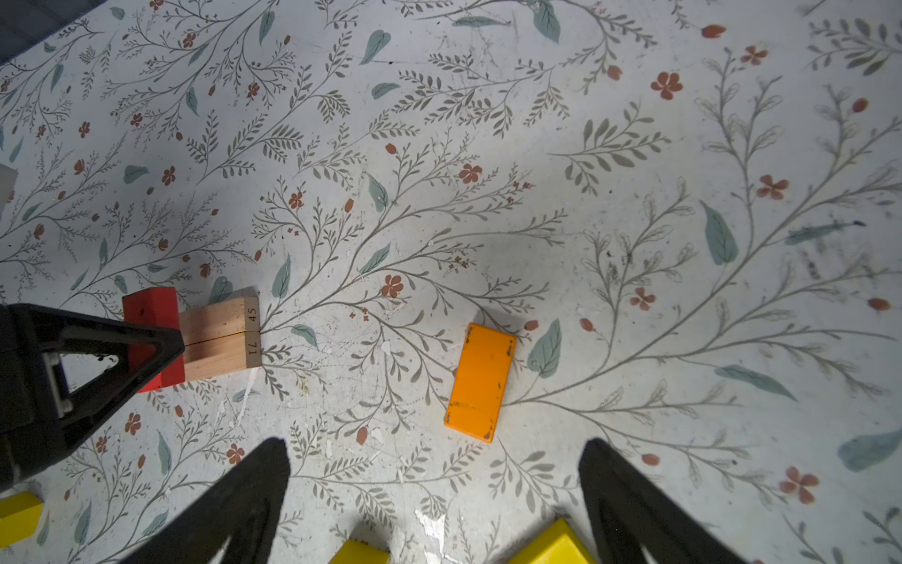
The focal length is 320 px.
> Please check if the orange wooden brick @ (486, 357)'s width goes beyond 14 millimeters.
Yes
> Give me the depth of the orange wooden brick @ (486, 357). (Unit: mm)
183
